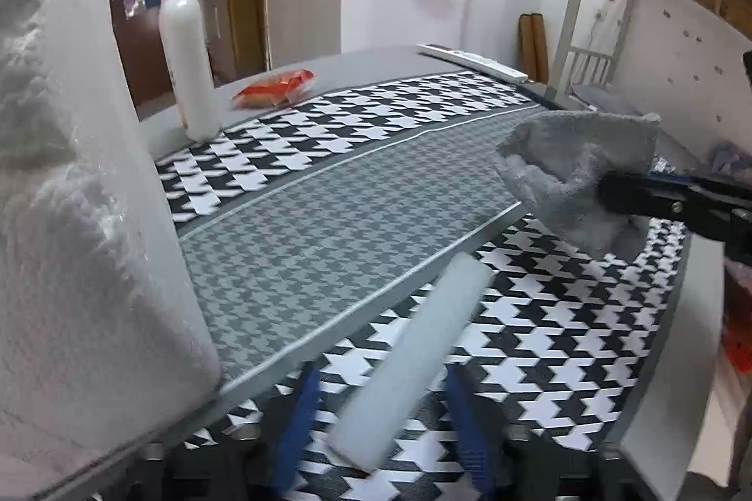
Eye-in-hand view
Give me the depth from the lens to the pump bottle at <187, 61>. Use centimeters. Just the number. 18.0
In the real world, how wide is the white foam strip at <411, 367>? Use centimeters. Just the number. 2.3
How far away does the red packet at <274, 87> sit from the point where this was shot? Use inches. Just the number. 10.7
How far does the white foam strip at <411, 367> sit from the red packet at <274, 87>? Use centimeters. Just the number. 30.0
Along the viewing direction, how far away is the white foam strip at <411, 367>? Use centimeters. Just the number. 12.8
